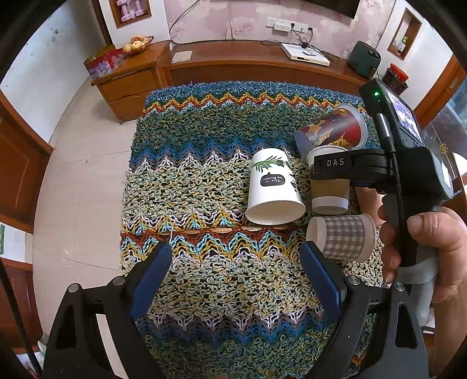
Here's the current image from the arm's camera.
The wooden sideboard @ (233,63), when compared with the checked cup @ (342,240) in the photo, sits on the left.
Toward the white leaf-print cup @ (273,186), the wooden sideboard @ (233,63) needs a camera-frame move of 4.8 centimeters to the right, 81.7 centimeters down and 71.9 centimeters back.
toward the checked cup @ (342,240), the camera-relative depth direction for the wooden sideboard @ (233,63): closer
